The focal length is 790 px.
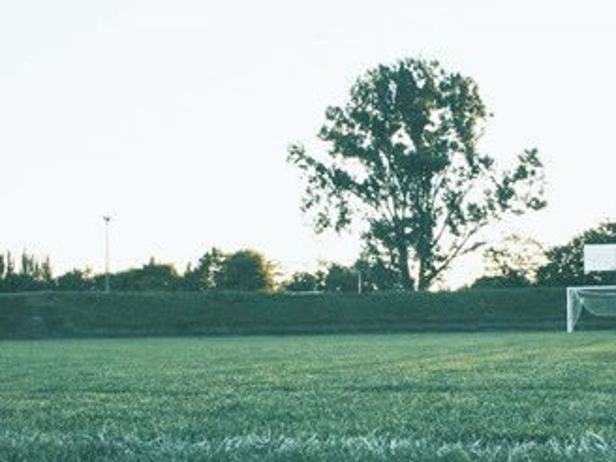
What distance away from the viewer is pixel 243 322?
34.0 meters

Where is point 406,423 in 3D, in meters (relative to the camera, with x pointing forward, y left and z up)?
(4.34, -0.55, -1.07)

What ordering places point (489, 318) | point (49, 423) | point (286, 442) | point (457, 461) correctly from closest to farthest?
point (457, 461)
point (286, 442)
point (49, 423)
point (489, 318)

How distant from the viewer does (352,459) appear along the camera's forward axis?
311cm

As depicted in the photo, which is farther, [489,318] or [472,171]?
[472,171]

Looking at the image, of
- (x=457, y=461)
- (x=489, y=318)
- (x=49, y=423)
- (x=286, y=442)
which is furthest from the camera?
(x=489, y=318)

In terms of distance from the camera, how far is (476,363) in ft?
32.4

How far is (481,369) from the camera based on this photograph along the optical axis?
8.80 meters

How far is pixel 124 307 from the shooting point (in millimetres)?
34203

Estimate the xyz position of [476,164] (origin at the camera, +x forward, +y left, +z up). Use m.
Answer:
(41.80, -9.04, 3.58)

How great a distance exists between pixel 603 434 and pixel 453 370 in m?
4.86

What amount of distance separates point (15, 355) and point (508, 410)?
12213mm

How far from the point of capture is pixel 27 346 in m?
21.1

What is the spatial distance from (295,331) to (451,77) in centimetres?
1806

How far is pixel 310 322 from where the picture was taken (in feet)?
111

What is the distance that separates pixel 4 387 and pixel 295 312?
86.9 feet

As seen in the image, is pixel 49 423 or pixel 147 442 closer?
pixel 147 442

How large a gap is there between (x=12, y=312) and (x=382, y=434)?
31661mm

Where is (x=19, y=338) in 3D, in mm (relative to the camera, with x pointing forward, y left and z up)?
(30655, 10870, -4098)

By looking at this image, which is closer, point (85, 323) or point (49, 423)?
point (49, 423)

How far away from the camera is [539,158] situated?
4097 cm

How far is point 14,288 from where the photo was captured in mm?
76329

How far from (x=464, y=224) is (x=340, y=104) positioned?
9.38 m
